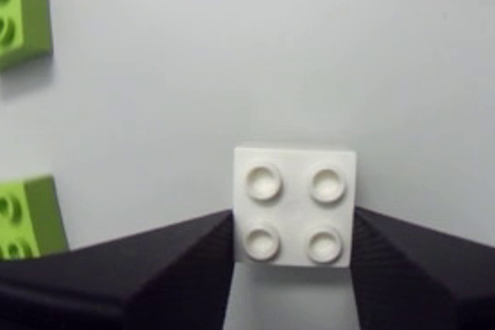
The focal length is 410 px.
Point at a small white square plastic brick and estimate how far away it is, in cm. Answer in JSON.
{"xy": [293, 207], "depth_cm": 11.2}
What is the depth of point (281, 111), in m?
0.127
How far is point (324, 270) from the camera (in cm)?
12.6
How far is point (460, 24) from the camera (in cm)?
12.4
